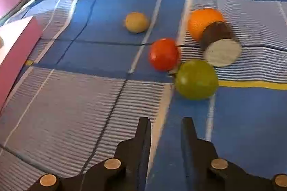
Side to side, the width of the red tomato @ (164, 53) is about 2.8 centimeters.
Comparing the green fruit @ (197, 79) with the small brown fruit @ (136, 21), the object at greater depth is the small brown fruit.
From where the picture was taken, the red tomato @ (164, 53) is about 18.6 centimeters away.
